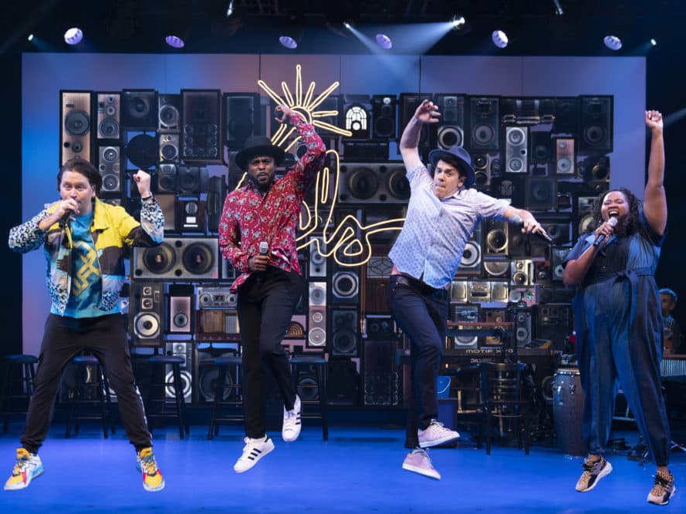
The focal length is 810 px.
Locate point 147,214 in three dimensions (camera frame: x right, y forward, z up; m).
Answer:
(-1.11, 4.60, 0.24)

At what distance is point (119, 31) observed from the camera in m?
9.37

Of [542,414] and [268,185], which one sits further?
[542,414]

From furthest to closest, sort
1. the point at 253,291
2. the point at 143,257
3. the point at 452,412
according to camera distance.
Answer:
the point at 143,257, the point at 452,412, the point at 253,291

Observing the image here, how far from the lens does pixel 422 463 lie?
4730 millimetres

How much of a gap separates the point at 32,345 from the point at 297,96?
437 cm

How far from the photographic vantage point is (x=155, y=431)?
8.67 m

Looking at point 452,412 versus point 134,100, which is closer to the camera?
point 452,412

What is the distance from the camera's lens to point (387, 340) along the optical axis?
358 inches

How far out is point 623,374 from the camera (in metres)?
4.90

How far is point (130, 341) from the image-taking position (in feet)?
29.6

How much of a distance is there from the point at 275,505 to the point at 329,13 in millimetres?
6220

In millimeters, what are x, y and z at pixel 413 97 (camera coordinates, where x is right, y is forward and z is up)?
(820, 9445, 1865)

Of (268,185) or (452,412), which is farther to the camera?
(452,412)

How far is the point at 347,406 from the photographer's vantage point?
357 inches

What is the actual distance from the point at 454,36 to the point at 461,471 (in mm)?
5854

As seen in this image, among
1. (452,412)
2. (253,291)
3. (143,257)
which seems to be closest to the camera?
(253,291)

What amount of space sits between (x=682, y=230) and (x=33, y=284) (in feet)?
26.4

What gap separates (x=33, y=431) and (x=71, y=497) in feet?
3.36

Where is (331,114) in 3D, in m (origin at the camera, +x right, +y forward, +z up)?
(-0.13, 9.20, 1.62)

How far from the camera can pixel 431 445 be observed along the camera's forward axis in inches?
183

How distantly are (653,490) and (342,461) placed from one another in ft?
9.13

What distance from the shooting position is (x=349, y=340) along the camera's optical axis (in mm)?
9195
